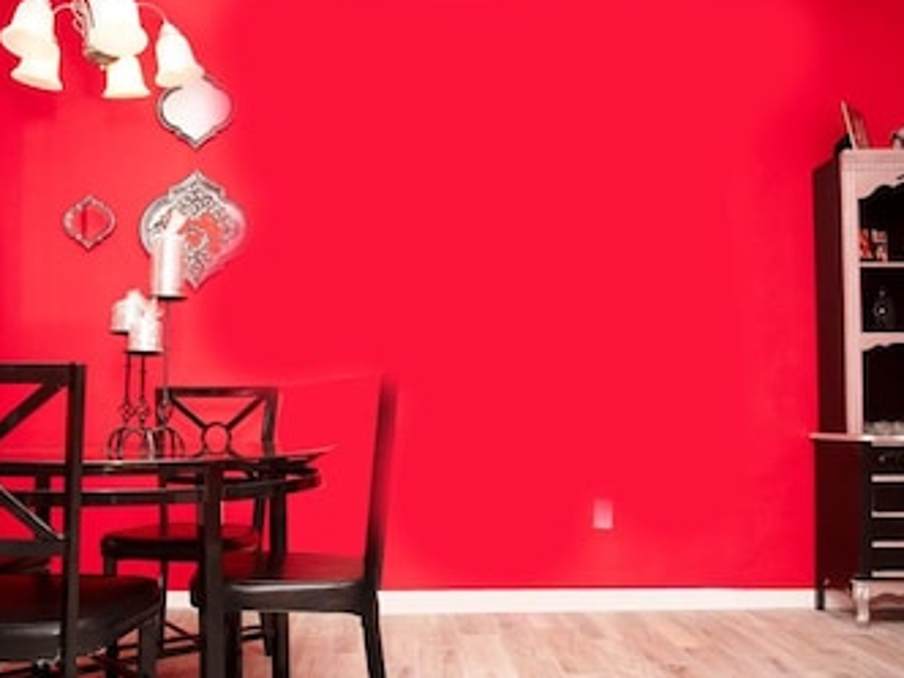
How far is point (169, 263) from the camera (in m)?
2.02
